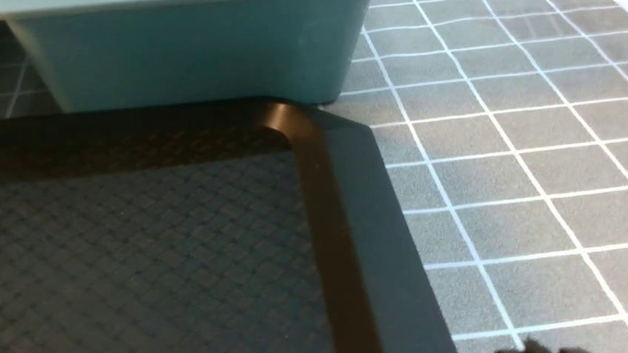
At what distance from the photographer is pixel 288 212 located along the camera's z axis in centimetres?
33.5

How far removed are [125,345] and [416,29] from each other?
0.321 metres

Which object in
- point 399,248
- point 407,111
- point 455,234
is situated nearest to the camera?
point 399,248

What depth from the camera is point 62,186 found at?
35.6 cm

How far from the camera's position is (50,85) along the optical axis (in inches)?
14.65

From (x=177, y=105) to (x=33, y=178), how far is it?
8.9 cm

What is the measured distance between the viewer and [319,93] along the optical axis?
0.413 meters

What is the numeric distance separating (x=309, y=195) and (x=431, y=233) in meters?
0.063

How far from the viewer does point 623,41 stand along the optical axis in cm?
46.9

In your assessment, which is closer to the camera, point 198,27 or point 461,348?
point 461,348

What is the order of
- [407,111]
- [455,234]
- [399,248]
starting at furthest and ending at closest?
[407,111] > [455,234] > [399,248]

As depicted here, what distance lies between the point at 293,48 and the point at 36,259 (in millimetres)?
174

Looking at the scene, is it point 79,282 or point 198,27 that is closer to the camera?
point 79,282

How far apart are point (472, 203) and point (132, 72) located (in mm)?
194

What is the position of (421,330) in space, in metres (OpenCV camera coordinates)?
(0.038, 0.054, 0.235)

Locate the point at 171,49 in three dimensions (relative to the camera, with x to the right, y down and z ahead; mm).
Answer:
(-76, -67, 361)

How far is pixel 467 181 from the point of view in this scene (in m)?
0.355

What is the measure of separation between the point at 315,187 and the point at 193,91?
0.106 meters

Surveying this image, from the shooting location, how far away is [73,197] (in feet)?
1.140

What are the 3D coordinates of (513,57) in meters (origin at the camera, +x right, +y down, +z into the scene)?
(0.132, -0.078, 0.457)

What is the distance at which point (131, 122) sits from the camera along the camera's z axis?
0.384 meters

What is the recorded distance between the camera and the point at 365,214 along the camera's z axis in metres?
0.286

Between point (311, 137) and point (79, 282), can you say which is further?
point (311, 137)
